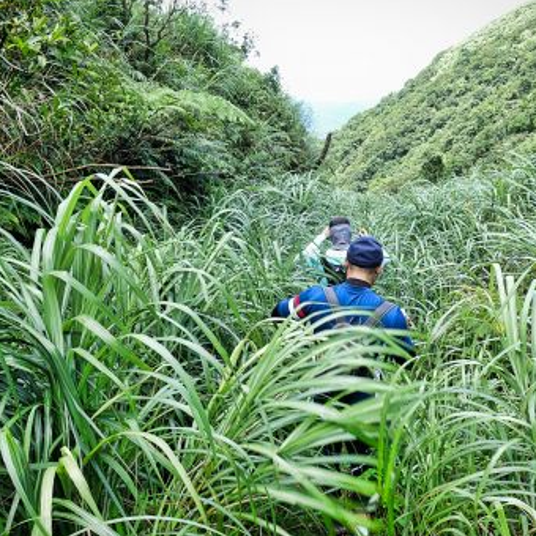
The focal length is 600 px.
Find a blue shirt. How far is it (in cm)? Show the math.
Location: (346, 301)
Edges: (278, 303), (404, 314)
Apparent span = sqrt((404 - 278)^2 + (314 - 303)^2) = 126 px
Real span ≈ 65.3 cm
Depth = focal length * real span / apparent span = 600 * 65.3 / 126 = 311.0 cm
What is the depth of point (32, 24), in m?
3.386
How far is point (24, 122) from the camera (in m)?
4.181
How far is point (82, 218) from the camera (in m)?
2.276
